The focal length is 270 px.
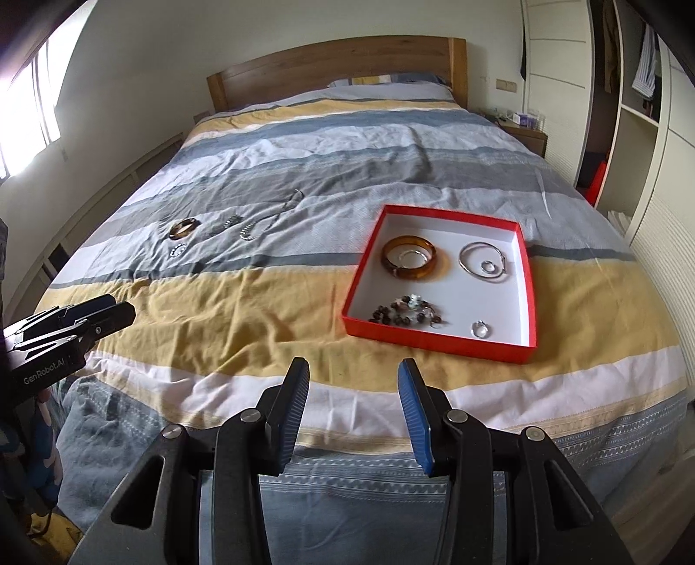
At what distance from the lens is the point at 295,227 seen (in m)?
0.44

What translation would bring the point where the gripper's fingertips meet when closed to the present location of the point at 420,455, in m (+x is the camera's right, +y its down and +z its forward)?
(0.019, 0.010, -0.061)

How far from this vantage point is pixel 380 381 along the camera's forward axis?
0.812 feet

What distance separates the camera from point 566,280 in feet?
0.92

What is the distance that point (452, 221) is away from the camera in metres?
0.36

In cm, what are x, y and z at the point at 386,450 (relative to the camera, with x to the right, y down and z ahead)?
(2.9, 13.3, 20.3)

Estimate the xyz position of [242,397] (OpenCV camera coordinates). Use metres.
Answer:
(-0.116, 0.105, 0.248)

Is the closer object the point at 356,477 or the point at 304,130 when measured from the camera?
the point at 356,477

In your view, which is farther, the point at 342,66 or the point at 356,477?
the point at 342,66

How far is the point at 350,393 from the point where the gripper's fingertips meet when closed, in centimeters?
11.5

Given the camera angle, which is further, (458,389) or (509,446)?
(458,389)

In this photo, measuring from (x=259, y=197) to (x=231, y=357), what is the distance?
1.279 ft

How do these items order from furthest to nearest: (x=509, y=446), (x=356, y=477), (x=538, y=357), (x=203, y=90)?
(x=203, y=90)
(x=538, y=357)
(x=356, y=477)
(x=509, y=446)

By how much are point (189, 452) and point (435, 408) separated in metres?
0.08

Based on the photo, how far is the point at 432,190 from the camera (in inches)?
17.79

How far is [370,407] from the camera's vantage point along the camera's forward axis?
22.2 cm

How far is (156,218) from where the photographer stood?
1.911 feet

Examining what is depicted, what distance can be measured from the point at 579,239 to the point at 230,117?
1800 mm

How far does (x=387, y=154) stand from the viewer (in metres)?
0.61

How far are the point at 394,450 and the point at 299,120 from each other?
1.39 meters

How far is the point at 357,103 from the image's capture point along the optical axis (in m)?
1.17

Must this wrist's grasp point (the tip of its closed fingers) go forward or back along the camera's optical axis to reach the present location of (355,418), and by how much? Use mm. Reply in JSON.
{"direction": "forward", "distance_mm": 90}

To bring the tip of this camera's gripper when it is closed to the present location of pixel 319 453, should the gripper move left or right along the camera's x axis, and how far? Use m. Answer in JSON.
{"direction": "left", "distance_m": 0.031}

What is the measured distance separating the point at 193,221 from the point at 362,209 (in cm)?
38.5

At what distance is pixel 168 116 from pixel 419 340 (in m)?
2.52

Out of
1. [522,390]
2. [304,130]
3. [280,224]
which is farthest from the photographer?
[304,130]

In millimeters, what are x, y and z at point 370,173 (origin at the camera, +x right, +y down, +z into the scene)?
(36, -263, 531)
